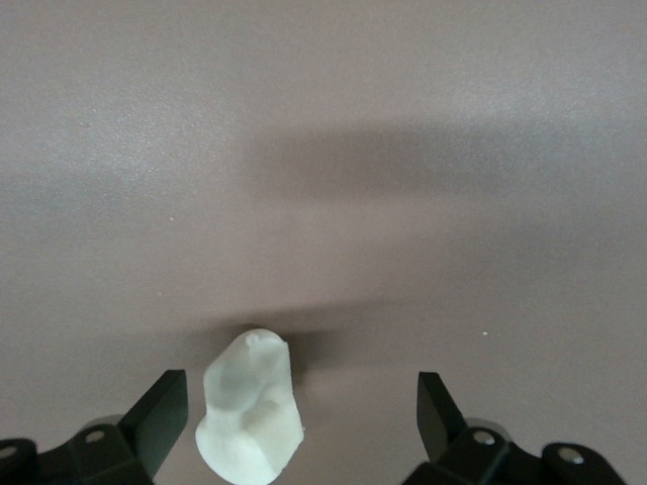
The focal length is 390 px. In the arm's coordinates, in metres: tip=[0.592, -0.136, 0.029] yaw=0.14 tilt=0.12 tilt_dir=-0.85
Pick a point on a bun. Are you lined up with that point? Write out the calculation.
Bun: pixel (251, 416)
Going straight down, the gripper lands at: (301, 357)
Gap right in the image ≈ -0.021 m
Gap up in the image ≈ -0.007 m
Image right, in the arm's axes = (cos(yaw), sin(yaw)) = (cos(0.14), sin(0.14)) = (0.990, 0.140)
Image up, in the arm's axes = (-sin(yaw), cos(yaw)) = (-0.140, 0.990)
Move = gap right × image right + gap up × image up = -0.021 × (0.990, 0.140) + (-0.007) × (-0.140, 0.990) = (-0.020, -0.010) m
Goal = tip + move = (0.592, -0.136) + (-0.020, -0.010) = (0.572, -0.146) m
Distance to move = √((-0.020)² + (-0.010)²) = 0.022 m
Lined up (within 0.02 m)? 0.022 ≥ 0.02, so no
